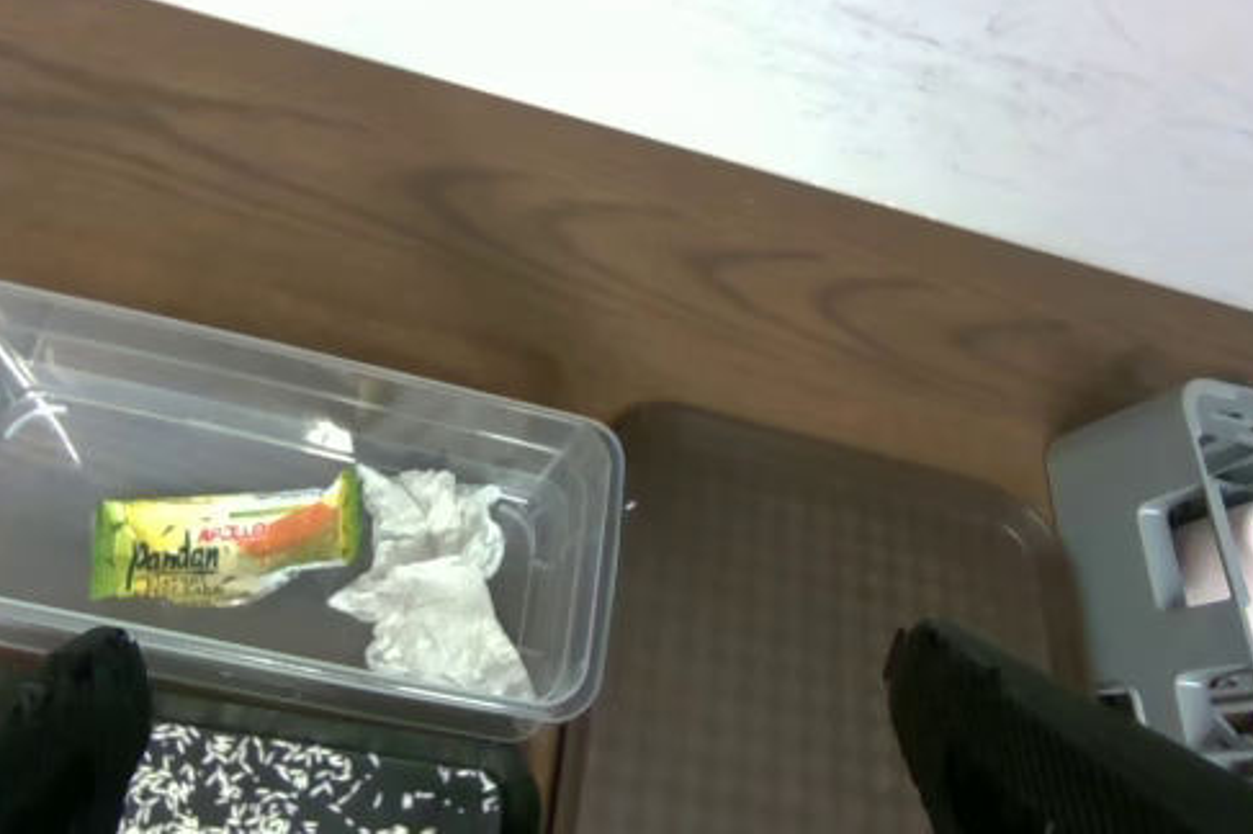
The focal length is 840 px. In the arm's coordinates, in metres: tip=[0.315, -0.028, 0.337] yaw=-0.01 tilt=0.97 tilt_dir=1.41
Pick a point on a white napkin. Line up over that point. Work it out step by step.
White napkin: at (441, 642)
Going straight down, the gripper lands at: (347, 786)
Gap right in the picture ≈ 0.037 m
Gap up in the picture ≈ 0.061 m
Picture right, in the arm's axes = (cos(yaw), sin(yaw)) = (cos(-0.01), sin(-0.01)) = (1.000, -0.010)
Picture up, in the arm's axes = (-sin(yaw), cos(yaw)) = (0.010, 1.000)
Move = gap right × picture right + gap up × picture up = 0.037 × (1.000, -0.010) + 0.061 × (0.010, 1.000) = (0.038, 0.061) m
Target = tip + move = (0.315, -0.028) + (0.038, 0.061) = (0.353, 0.033) m
Length of the move = √(0.038² + 0.061²) = 0.072 m
Lined up to begin with (within 0.02 m)? 0.072 ≥ 0.02, so no
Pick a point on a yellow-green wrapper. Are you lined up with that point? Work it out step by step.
Yellow-green wrapper: at (183, 549)
Going straight down, the gripper lands at: (347, 786)
Gap right in the picture ≈ -0.089 m
Gap up in the picture ≈ 0.103 m
Picture right, in the arm's axes = (cos(yaw), sin(yaw)) = (cos(-0.01), sin(-0.01)) = (1.000, -0.010)
Picture up, in the arm's axes = (-sin(yaw), cos(yaw)) = (0.010, 1.000)
Move = gap right × picture right + gap up × picture up = -0.089 × (1.000, -0.010) + 0.103 × (0.010, 1.000) = (-0.088, 0.104) m
Target = tip + move = (0.315, -0.028) + (-0.088, 0.104) = (0.227, 0.076) m
Length of the move = √((-0.088)² + 0.104²) = 0.136 m
Lined up (within 0.02 m)? 0.136 ≥ 0.02, so no
